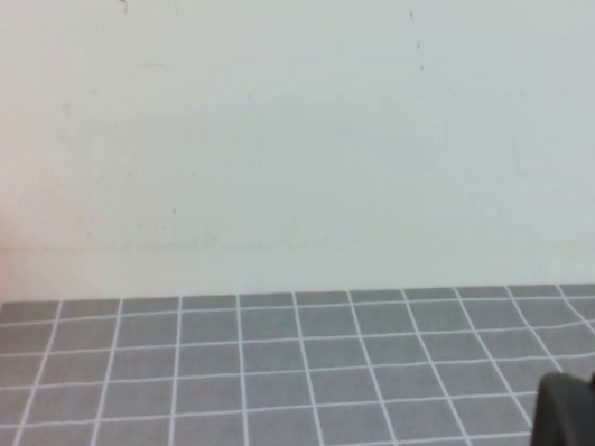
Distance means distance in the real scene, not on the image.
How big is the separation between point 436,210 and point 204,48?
0.786ft

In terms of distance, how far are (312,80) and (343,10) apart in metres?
0.06

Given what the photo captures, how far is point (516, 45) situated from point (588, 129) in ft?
0.34

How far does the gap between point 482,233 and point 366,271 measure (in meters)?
0.11

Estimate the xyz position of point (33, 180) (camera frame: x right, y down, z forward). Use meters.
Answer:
(-0.211, -0.033, 0.555)

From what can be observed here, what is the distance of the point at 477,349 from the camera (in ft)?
1.82

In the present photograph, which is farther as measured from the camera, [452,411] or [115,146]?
[115,146]

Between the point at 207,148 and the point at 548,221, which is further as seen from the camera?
the point at 548,221

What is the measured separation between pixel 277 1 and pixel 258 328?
26.1 centimetres

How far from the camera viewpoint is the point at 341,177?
1.882 feet

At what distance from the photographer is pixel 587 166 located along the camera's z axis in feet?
1.93

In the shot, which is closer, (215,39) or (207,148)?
(215,39)

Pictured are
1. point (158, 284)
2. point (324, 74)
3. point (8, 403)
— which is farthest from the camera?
point (158, 284)

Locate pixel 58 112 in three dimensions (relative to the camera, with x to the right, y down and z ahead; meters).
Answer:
(-0.182, -0.084, 0.531)

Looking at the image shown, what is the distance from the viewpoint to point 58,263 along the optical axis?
1.939 ft

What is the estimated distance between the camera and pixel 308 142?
55.7 cm

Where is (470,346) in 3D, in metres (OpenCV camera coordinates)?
(0.142, 0.102, 0.556)

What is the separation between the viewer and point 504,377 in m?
0.52

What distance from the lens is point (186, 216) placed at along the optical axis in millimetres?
580

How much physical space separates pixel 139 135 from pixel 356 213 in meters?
0.19

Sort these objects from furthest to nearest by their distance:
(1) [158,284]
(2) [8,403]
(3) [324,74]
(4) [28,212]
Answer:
(1) [158,284] > (4) [28,212] > (3) [324,74] > (2) [8,403]

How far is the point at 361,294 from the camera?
0.62 m

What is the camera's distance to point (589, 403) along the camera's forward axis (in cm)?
9.9
